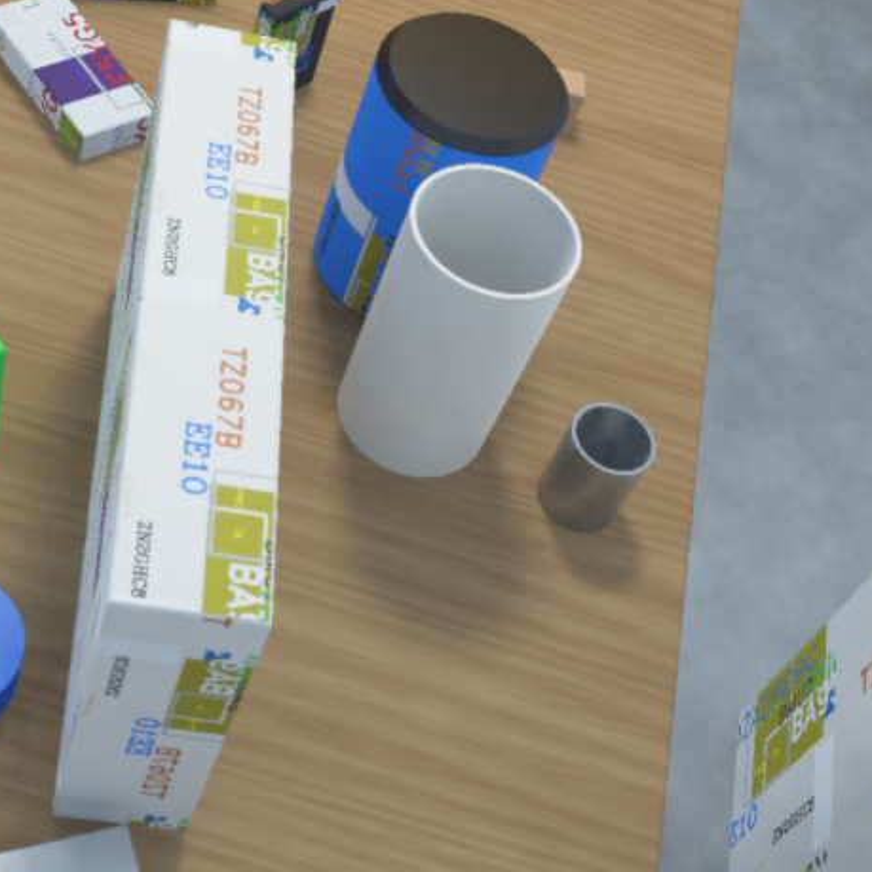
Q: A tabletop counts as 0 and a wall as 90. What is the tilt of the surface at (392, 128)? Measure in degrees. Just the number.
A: 90
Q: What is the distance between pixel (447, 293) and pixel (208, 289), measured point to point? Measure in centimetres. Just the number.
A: 10
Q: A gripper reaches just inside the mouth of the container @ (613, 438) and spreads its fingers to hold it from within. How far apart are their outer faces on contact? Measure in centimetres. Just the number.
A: 3
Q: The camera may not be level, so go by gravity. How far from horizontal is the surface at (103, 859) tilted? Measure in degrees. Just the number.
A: 0
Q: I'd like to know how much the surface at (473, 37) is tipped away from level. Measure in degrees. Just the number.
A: 0
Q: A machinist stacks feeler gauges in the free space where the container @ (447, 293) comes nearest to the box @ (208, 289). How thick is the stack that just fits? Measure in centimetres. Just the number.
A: 5
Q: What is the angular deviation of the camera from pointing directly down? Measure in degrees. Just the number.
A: 40
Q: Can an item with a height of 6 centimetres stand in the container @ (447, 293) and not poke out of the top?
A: Yep
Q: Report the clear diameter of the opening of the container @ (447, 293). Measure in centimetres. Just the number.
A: 6
